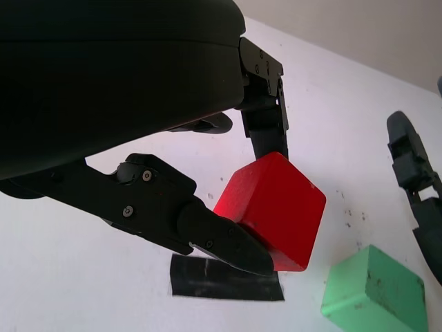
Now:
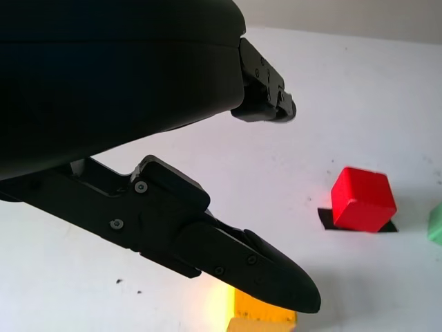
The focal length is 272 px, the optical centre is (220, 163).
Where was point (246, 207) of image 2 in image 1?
[40, 246]
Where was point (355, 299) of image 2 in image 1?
out of view
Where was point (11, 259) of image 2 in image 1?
out of view
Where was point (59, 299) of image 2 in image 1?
out of view
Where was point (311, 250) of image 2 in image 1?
out of view
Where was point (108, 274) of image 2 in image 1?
out of view
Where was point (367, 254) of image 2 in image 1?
out of view
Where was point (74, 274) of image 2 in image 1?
out of view
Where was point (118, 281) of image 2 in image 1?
out of view
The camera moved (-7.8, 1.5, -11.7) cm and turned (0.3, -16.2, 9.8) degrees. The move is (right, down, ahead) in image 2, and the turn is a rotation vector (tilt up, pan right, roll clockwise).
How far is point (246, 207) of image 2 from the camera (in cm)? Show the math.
Match in image 1: (40, 246)
Lens distortion: small
With the camera's turn undone = (40, 246) rotated by (-0.3, 16.2, -9.8) degrees = (149, 257)
Parallax in x = 149 - 246 = -97 px
Pixels from centre = 149 - 220 = -71 px
Depth = (focal length · move right - pixels from centre · move ahead) / parallax = (272 · (-7.8) - (-71) · (-11.7)) / (-97) = (-2121.6 - 830.7) / (-97) = -2952.3 / (-97) = 30.4 cm
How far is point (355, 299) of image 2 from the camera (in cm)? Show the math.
Match in image 1: out of view, so can't triangulate
Estimated depth ≈ 24.3 cm
